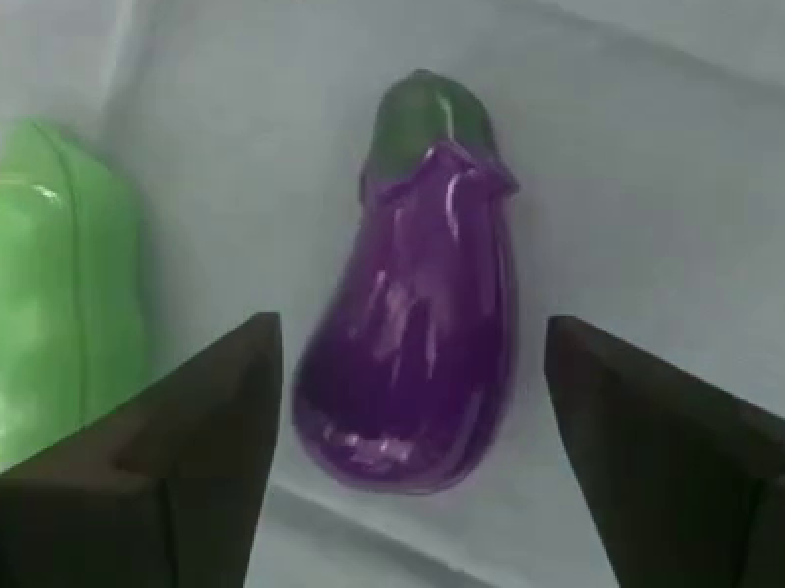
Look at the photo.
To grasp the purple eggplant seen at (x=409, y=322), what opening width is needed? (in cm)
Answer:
3.0 cm
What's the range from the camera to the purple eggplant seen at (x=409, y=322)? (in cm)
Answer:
10.4 cm
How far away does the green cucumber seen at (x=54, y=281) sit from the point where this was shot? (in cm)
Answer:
11.6 cm
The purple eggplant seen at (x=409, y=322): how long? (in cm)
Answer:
7.1 cm
